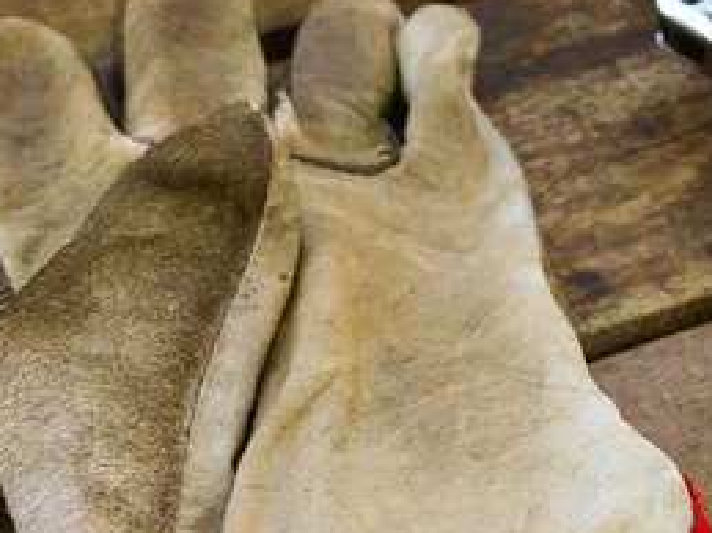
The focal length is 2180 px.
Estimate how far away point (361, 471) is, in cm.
49.1
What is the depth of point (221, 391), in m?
0.490
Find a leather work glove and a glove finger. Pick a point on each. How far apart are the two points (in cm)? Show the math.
Leather work glove: pixel (350, 465), depth ≈ 49.1 cm
Glove finger: pixel (34, 138), depth ≈ 56.3 cm
Gap in the image plane ≈ 11.6 cm
Depth gap = 56.3 − 49.1 = 7.2 cm
Distance = √(gap in the image plane² + depth gap²) = √(11.6² + 7.2²) = 13.7 cm
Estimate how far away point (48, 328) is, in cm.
48.1
